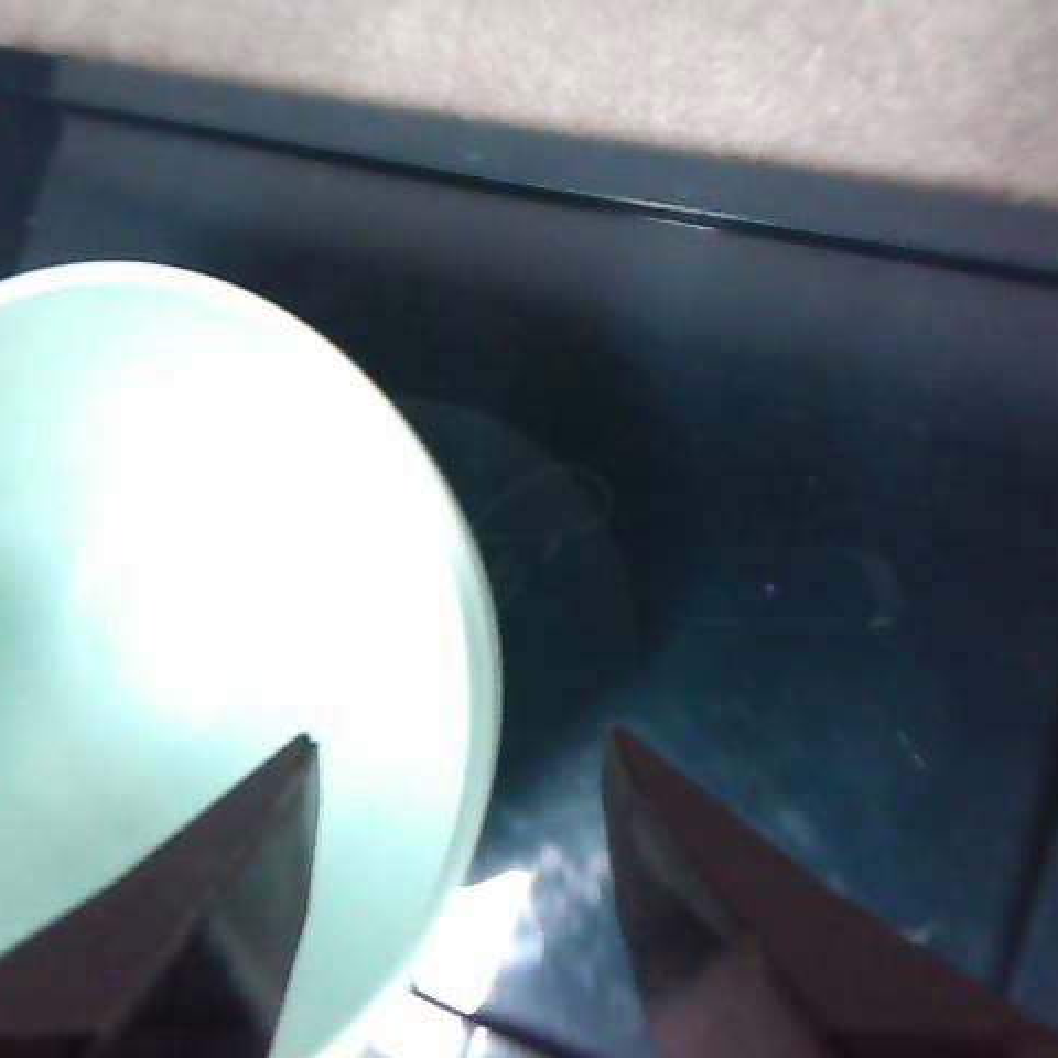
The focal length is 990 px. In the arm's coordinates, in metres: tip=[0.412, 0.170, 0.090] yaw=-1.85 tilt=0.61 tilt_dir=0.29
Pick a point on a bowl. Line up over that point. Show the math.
Bowl: at (106, 660)
Where the gripper would land: (477, 760)
Error right in the picture ≈ -0.090 m
Error up in the picture ≈ 0.012 m
Picture right, in the arm's axes = (cos(yaw), sin(yaw)) = (cos(-1.85), sin(-1.85)) = (-0.276, -0.961)
Picture up, in the arm's axes = (-sin(yaw), cos(yaw)) = (0.961, -0.276)
Move = error right · picture right + error up · picture up = -0.090 · (-0.276, -0.961) + 0.012 · (0.961, -0.276) = (0.036, 0.083) m
New position = tip + move = (0.412, 0.170) + (0.036, 0.083) = (0.448, 0.253) m
Length of the move = √(0.036² + 0.083²) = 0.090 m
Lined up before the move (within 0.02 m)? 0.090 ≥ 0.02, so no
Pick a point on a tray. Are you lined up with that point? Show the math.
Tray: at (838, 552)
Where the gripper would land: (477, 760)
Error right in the picture ≈ 0.045 m
Error up in the picture ≈ 0.031 m
Picture right, in the arm's axes = (cos(yaw), sin(yaw)) = (cos(-1.85), sin(-1.85)) = (-0.276, -0.961)
Picture up, in the arm's axes = (-sin(yaw), cos(yaw)) = (0.961, -0.276)
Move = error right · picture right + error up · picture up = 0.045 · (-0.276, -0.961) + 0.031 · (0.961, -0.276) = (0.017, -0.052) m
New position = tip + move = (0.412, 0.170) + (0.017, -0.052) = (0.429, 0.118) m
Length of the move = √(0.017² + (-0.052)²) = 0.055 m
Lined up (within 0.02 m)? 0.055 ≥ 0.02, so no
